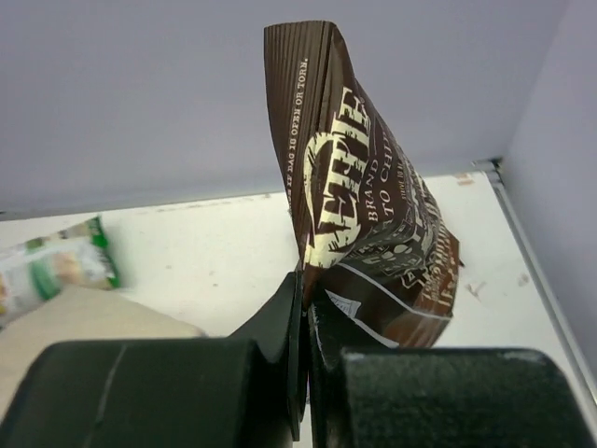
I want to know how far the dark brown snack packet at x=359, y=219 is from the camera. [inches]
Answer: The estimated depth of the dark brown snack packet at x=359, y=219 from the camera is 4.6 in.
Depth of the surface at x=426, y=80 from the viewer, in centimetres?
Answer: In this image, the depth of the surface at x=426, y=80 is roughly 62.5 cm.
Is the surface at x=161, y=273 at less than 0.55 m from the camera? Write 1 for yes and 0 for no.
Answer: 0
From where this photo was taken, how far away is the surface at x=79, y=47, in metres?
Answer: The surface at x=79, y=47 is at a depth of 0.567 m.
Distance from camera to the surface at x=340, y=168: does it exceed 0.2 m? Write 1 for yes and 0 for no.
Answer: 0
